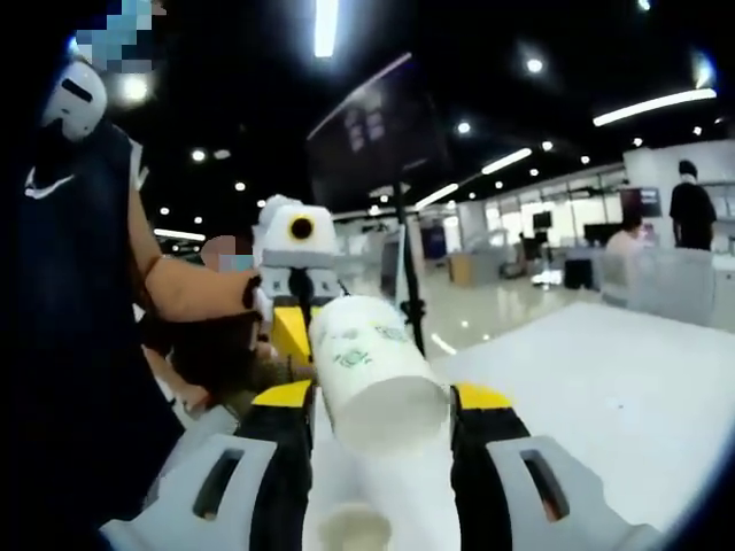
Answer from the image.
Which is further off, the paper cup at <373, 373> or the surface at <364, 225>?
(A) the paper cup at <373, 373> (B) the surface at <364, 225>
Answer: (B) the surface at <364, 225>
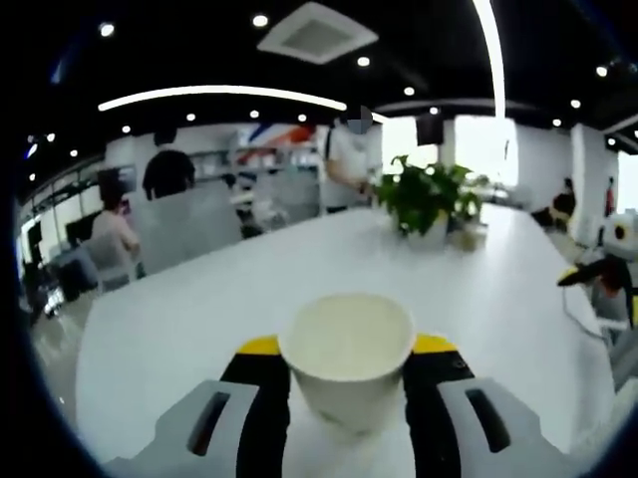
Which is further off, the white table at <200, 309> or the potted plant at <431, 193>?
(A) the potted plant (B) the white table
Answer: (A) the potted plant
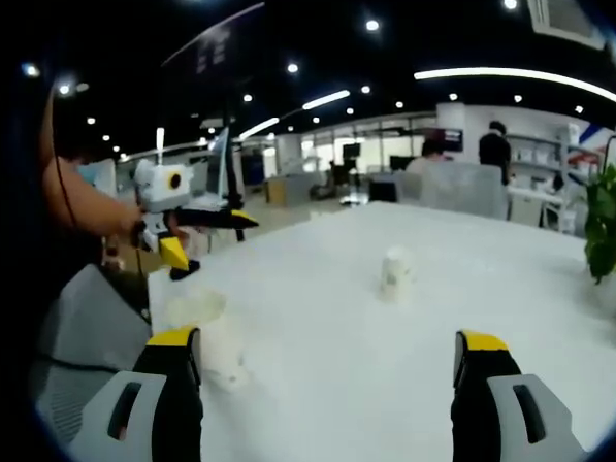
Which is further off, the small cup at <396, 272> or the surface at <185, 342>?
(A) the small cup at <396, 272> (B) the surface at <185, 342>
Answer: (A) the small cup at <396, 272>
